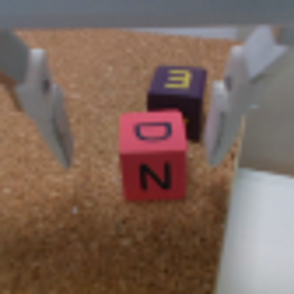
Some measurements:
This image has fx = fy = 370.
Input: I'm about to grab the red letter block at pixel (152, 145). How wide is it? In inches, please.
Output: 1.2 inches
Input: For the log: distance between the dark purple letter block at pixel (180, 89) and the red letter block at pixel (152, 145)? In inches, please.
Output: 2.3 inches
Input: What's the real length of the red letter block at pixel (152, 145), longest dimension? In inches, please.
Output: 1.8 inches
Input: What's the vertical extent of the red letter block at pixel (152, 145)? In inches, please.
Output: 1.5 inches
